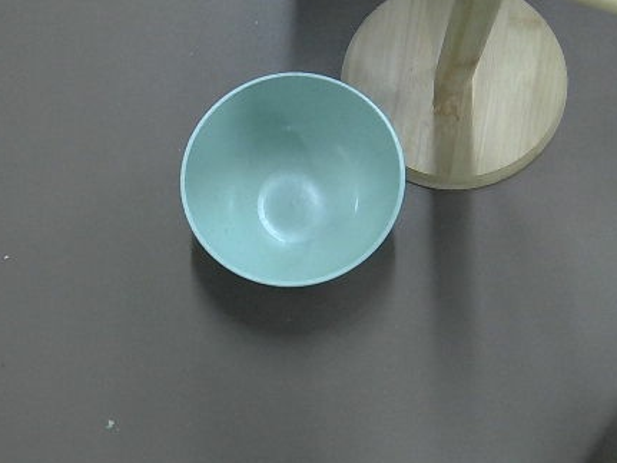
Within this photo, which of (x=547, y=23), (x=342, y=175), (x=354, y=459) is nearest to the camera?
(x=354, y=459)

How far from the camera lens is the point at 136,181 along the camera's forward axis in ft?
1.529

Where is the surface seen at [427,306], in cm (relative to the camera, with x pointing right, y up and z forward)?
(7.7, -4.9, 43.3)

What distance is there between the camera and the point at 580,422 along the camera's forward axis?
0.410 metres

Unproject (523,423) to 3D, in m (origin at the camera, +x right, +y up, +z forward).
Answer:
(0.134, -0.120, 0.411)

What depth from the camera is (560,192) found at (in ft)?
1.473

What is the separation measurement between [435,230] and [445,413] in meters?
0.120

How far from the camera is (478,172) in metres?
0.444

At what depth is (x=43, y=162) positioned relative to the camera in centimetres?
47.3

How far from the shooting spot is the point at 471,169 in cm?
44.5

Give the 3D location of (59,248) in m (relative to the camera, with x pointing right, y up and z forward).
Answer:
(-0.174, -0.012, 0.456)

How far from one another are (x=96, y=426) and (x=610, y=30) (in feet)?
1.451

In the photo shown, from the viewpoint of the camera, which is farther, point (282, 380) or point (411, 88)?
point (411, 88)

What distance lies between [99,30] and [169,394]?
0.274 metres

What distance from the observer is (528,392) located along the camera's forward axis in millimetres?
416

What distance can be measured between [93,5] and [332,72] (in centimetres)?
18.9

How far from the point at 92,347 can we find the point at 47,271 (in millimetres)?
63

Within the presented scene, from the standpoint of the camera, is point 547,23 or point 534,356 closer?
point 534,356

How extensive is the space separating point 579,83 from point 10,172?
0.404m

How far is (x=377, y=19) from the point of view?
47.6 centimetres

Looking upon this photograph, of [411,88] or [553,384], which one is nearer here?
[553,384]

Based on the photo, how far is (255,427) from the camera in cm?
41.8

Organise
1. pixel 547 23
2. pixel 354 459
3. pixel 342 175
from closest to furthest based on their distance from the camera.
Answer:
pixel 354 459 → pixel 342 175 → pixel 547 23
